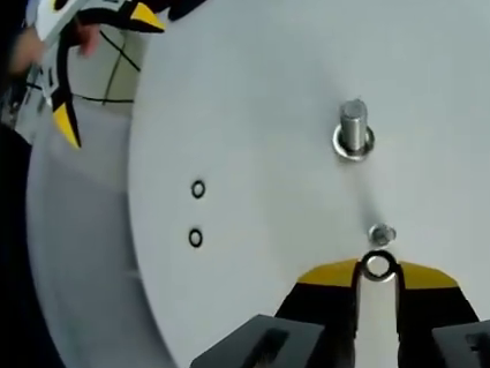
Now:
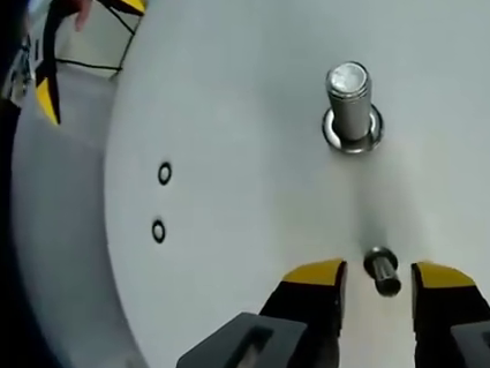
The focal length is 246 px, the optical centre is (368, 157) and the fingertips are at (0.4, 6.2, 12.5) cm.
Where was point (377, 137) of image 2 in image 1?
[371, 146]
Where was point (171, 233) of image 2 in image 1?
[207, 239]
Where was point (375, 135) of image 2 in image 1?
[369, 144]
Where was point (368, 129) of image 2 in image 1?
[364, 140]
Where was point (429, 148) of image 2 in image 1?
[410, 152]
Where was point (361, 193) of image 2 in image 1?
[363, 195]
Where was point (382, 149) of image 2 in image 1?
[375, 156]
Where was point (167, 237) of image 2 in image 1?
[204, 242]
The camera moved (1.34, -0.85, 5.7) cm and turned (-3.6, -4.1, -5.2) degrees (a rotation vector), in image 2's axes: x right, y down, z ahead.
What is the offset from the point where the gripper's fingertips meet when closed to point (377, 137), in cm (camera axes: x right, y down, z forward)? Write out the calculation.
In image 1: (371, 146)
Lens distortion: too large to triangulate
Estimated depth ≈ 14.2 cm
Right of the camera = (x - centre x) · depth / focal length = (377 - 368) · 14.2 / 246 = 0.5 cm
Down from the camera = (y - centre y) · depth / focal length = (137 - 157) · 14.2 / 246 = -1.2 cm
From the fingertips = (right, down, depth) - fingertips = (0.5, -1.2, 14.2) - (0.4, 6.2, 12.5) = (0.1, -7.4, 1.7) cm
Is that point where the fingertips would close? no
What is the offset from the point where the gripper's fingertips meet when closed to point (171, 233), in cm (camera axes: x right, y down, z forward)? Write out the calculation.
In image 1: (207, 239)
Lens distortion: too large to triangulate
Estimated depth ≈ 13.7 cm
Right of the camera ≈ -15.1 cm
Down from the camera ≈ 5.8 cm
From the fingertips = (right, down, depth) - fingertips = (-15.1, 5.8, 13.7) - (0.4, 6.2, 12.5) = (-15.5, -0.4, 1.2) cm
Is that point where the fingertips would close? no
